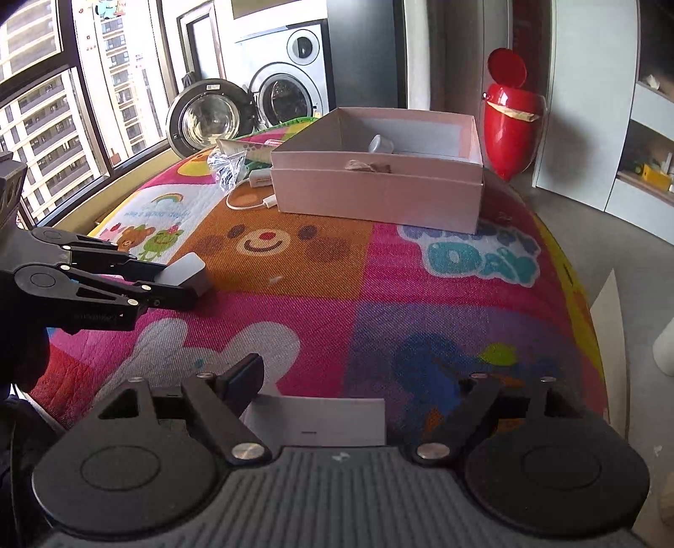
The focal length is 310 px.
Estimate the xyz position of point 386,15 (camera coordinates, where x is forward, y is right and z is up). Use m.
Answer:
(0.889, 0.177, 1.057)

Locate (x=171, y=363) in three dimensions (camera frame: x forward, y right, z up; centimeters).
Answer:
(19.0, -11.8, -5.5)

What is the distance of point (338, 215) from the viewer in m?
0.30

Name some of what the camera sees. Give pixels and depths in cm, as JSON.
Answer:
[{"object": "white flat box", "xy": [320, 422], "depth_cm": 11.7}, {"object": "washing machine", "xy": [286, 84], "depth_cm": 138.7}]

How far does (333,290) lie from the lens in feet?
0.76

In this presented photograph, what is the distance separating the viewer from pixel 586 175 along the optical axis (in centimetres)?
118.9

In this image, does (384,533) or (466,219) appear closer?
(384,533)

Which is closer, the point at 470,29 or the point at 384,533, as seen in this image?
the point at 384,533

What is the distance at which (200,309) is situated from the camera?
22.8 centimetres

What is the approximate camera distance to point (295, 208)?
313 millimetres

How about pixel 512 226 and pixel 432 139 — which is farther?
pixel 432 139

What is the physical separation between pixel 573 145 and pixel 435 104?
2.539 feet

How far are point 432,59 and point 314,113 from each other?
2.130ft

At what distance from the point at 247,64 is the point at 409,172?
65.53 inches

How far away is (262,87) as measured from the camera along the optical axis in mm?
1414

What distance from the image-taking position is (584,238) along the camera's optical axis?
109.5 centimetres

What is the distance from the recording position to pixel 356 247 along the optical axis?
268 mm
